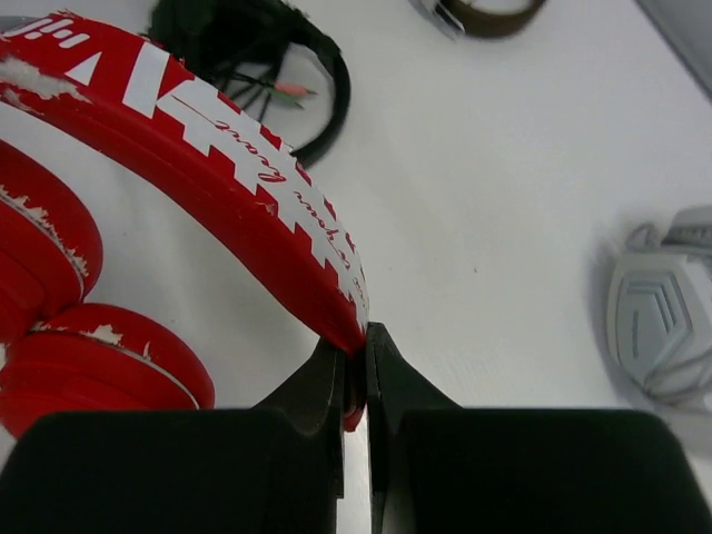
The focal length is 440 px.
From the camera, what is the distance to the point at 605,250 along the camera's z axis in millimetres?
407

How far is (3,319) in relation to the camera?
0.15 meters

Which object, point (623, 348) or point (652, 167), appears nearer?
point (623, 348)

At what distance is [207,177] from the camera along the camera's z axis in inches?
3.39

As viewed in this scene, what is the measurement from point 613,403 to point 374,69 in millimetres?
383

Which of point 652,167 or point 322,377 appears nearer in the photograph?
point 322,377

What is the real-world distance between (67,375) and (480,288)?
31.0 cm

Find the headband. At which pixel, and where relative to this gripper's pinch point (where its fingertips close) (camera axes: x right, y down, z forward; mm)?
(240, 200), offset (-22, -36, -59)

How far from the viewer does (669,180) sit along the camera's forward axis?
0.43 meters

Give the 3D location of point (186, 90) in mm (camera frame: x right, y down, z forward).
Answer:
(-38, -39, 92)

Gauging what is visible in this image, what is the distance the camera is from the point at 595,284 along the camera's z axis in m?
0.40

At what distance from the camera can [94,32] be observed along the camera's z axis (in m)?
0.09

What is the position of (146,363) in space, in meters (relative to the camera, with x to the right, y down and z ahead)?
(-0.088, 0.037, 0.177)

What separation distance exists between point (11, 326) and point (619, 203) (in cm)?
46.9

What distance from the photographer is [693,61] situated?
0.50 metres

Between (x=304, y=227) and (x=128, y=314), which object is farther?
(x=128, y=314)

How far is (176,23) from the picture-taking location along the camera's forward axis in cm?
35.8

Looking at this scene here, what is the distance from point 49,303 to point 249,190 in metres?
0.13
